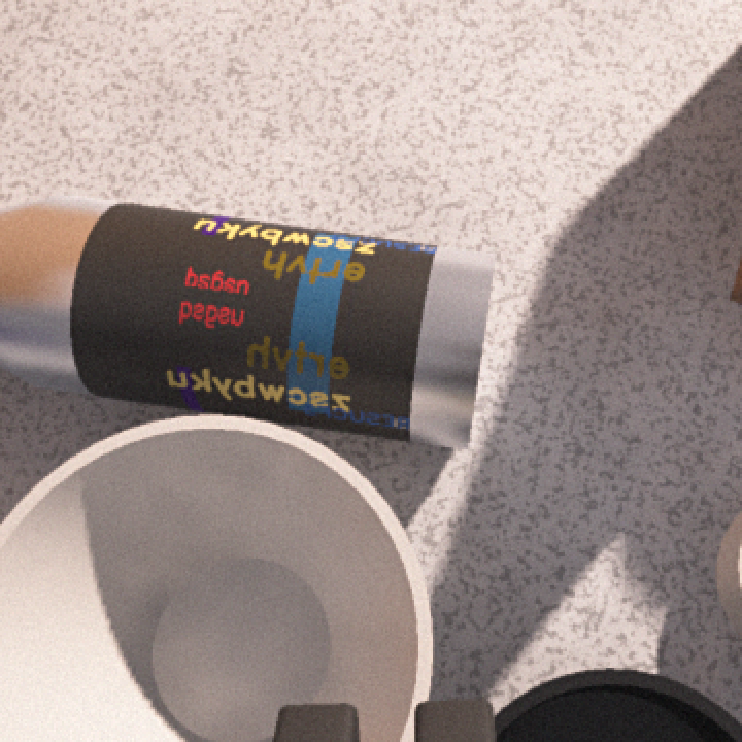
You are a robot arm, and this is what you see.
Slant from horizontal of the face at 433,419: 63°
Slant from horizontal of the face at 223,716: 0°
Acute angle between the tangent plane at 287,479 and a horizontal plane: 65°
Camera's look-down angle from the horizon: 72°
